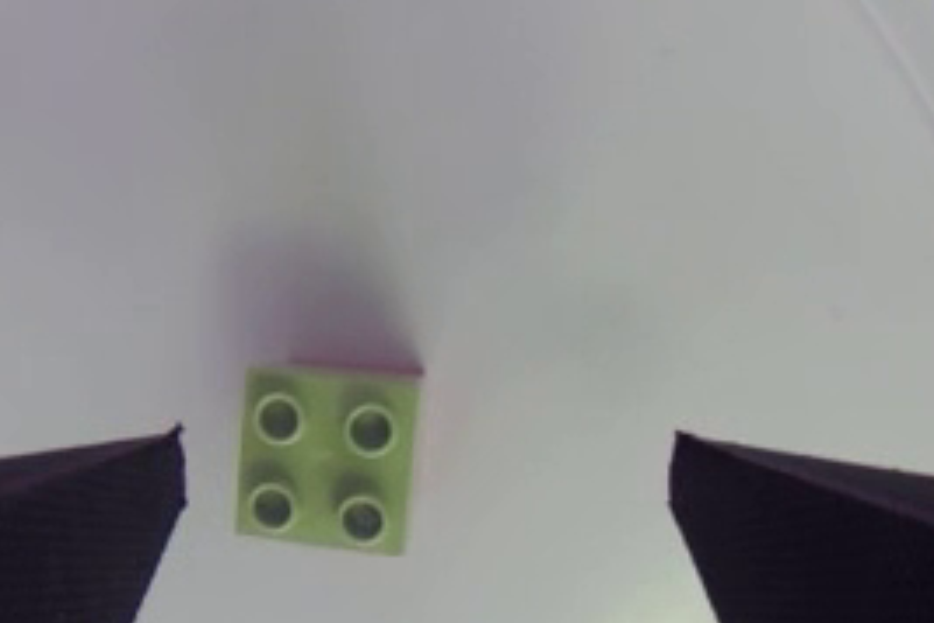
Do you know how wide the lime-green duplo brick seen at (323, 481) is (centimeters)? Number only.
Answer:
3.1
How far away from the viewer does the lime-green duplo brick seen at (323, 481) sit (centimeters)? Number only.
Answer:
13.8
